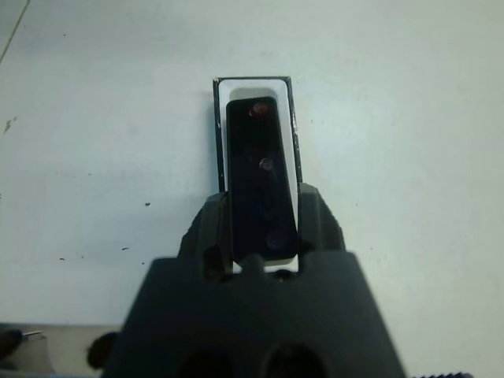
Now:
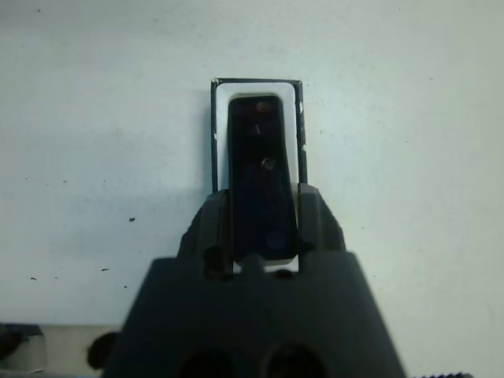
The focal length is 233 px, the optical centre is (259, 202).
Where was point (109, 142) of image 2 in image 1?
[127, 140]
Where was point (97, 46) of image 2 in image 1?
[113, 60]
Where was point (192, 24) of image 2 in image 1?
[194, 37]
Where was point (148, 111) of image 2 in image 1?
[159, 112]
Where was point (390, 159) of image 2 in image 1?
[379, 140]
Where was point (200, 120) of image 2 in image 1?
[205, 117]
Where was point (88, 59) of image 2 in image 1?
[106, 72]
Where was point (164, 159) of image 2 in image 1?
[175, 151]
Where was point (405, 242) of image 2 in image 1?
[402, 215]
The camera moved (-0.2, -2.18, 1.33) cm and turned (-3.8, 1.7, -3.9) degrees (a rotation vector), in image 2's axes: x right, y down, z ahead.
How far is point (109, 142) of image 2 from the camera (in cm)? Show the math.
Match in image 1: (127, 140)
Lens distortion: small
With the camera's turn undone = (127, 140) rotated by (3.8, -1.7, 3.9) degrees = (120, 112)
Parallax in y = 112 - 142 = -30 px
Pixels from centre = 112 - 202 = -90 px
Depth = (focal length * move down - pixels from centre * move ahead) / parallax = (233 * (-2.18) - (-90) * 1.33) / (-30) = (-507.94 - (-119.7)) / (-30) = -388.24 / (-30) = 12.9 cm
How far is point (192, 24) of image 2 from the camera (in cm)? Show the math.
Match in image 1: (194, 37)
Lens distortion: small
With the camera's turn undone = (194, 37) rotated by (3.8, -1.7, 3.9) degrees = (196, 6)
Parallax in y = 6 - 24 = -18 px
Pixels from centre = 6 - 202 = -196 px
Depth = (focal length * move down - pixels from centre * move ahead) / parallax = (233 * (-2.18) - (-196) * 1.33) / (-18) = (-507.94 - (-260.68)) / (-18) = -247.26 / (-18) = 13.7 cm
